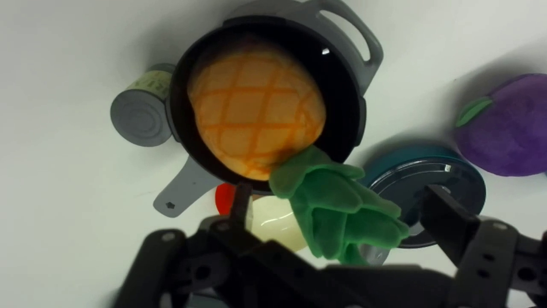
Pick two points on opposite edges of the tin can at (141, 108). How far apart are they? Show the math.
True size ≈ 5.1 cm
Endpoints: (139, 145), (143, 74)
Size in the image = √((143 - 139)² + (145 - 74)²) = 71 px
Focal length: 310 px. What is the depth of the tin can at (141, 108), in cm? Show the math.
Distance from the camera = focal length · true size / size in the image = 310 · 5.1 / 71 = 22.3 cm
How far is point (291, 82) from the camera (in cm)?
17.2
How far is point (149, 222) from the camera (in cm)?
35.4
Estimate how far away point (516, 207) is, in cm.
32.2
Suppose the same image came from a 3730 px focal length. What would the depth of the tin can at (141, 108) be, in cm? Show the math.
Distance from the camera = focal length · true size / size in the image = 3730 · 5.1 / 71 = 267.9 cm
